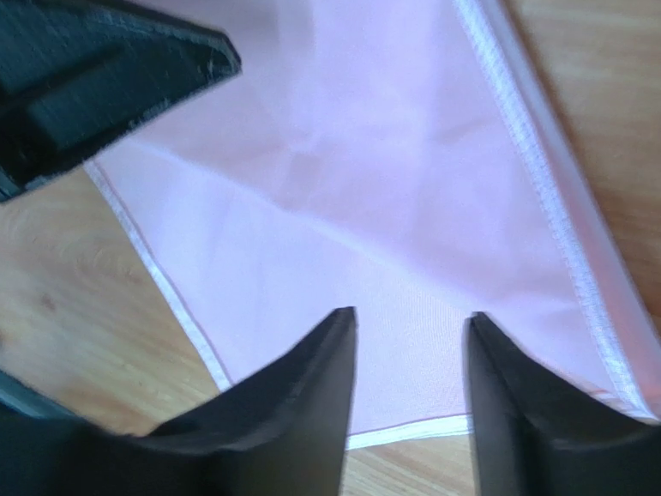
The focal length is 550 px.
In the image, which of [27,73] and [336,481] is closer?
[336,481]

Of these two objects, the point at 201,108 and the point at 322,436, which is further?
the point at 201,108

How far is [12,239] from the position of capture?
0.440 m

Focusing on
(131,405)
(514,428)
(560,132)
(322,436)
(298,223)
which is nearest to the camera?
(514,428)

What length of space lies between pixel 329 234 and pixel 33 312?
1.082ft

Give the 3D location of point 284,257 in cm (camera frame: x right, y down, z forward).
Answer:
(-2.1, 0.5, 27.3)

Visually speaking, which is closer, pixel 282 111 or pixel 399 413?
pixel 282 111

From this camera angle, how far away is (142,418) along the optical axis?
43.6 centimetres

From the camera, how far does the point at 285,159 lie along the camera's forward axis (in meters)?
0.246

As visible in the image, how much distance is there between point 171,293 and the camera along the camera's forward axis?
343 millimetres

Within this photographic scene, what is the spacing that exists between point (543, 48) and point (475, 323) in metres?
0.093

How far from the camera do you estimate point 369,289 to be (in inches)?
9.70

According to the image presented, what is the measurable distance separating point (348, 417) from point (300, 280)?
143 mm

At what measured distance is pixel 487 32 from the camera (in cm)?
17.2

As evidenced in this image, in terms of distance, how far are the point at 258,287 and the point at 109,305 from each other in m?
0.153

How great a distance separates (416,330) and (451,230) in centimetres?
5.4

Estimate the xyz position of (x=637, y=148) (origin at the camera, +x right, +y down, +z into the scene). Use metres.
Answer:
(0.094, -0.030, 0.157)

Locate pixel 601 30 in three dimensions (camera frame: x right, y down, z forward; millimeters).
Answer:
(79, -64, 152)

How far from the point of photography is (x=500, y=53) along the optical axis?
17.2cm

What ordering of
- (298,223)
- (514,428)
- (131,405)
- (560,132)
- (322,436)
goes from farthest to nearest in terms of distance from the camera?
1. (131,405)
2. (298,223)
3. (560,132)
4. (322,436)
5. (514,428)

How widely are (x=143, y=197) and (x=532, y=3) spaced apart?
0.233 m

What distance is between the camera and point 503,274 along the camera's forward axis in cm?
20.2

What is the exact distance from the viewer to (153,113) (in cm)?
20.0
